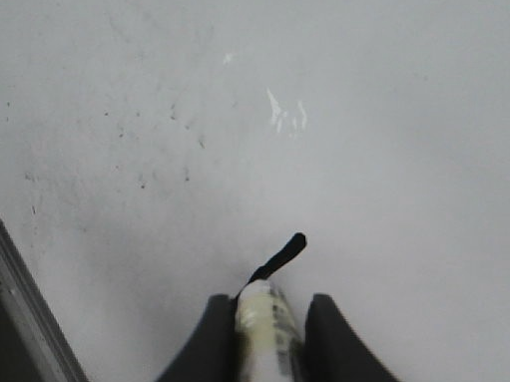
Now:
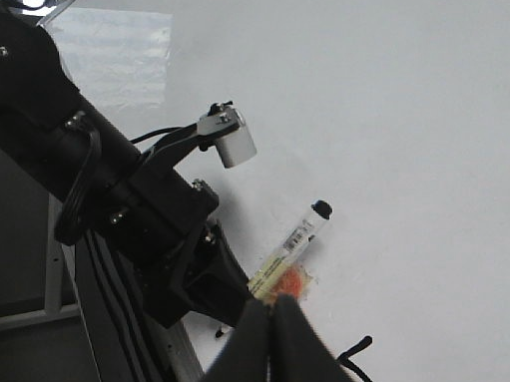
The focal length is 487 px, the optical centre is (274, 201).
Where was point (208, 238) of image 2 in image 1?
out of view
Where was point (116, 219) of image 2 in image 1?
moved
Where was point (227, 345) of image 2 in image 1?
on the gripper
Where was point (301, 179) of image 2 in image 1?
out of view
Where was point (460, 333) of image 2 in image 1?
[468, 204]
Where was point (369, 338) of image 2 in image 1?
[305, 231]
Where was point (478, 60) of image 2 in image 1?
out of view
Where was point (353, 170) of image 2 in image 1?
out of view
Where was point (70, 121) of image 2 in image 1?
moved
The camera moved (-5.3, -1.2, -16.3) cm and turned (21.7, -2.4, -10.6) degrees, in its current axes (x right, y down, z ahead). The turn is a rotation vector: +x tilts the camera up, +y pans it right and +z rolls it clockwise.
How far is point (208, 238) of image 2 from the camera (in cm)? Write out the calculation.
In image 1: out of view, so can't triangulate
Depth by eye: about 32.1 cm
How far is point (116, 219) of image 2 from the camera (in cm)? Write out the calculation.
In image 1: it moved, so can't triangulate
Depth by eye: about 29.9 cm
